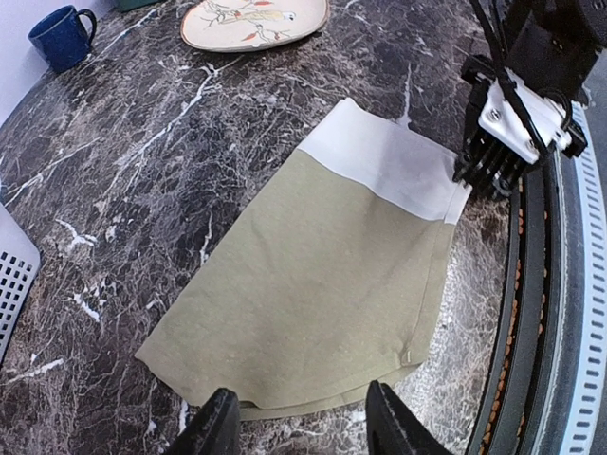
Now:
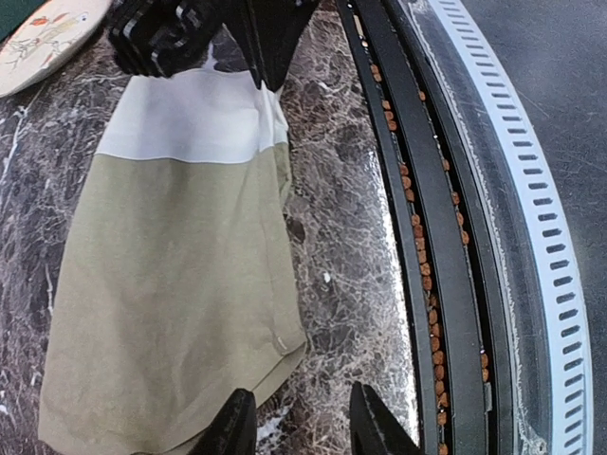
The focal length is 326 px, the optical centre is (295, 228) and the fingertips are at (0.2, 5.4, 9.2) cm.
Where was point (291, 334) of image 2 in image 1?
[420, 352]
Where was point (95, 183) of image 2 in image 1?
[292, 172]
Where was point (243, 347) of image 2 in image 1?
[374, 349]
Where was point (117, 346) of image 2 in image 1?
[265, 310]
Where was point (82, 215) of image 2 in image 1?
[272, 193]
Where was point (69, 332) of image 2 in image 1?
[221, 280]
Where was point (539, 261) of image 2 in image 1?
[580, 364]
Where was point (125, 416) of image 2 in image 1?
[243, 368]
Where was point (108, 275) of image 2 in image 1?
[282, 252]
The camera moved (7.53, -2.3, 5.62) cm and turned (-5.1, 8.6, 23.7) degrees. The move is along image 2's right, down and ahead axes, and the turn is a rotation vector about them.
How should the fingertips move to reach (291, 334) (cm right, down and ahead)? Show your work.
Same point in image 1: (420, 352)
Lens distortion: too large to triangulate
Depth by eye ≈ 16.6 cm
Right of the camera ≈ -0.2 cm
Down from the camera ≈ 5.6 cm
From the fingertips = (right, down, depth) − fingertips = (-0.2, 5.6, 16.6) − (0.2, 5.4, 9.2) = (-0.4, 0.2, 7.4) cm
Is that point where the fingertips would close? no
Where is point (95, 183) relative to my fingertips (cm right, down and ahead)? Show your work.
Same point in image 1: (292, 172)
Lens distortion: too large to triangulate
Depth by eye ≈ 19.4 cm
Right of the camera ≈ -13.8 cm
Down from the camera ≈ -3.1 cm
From the fingertips = (right, down, depth) − fingertips = (-13.8, -3.1, 19.4) − (0.2, 5.4, 9.2) = (-14.0, -8.5, 10.2) cm
Is that point where the fingertips would close? no
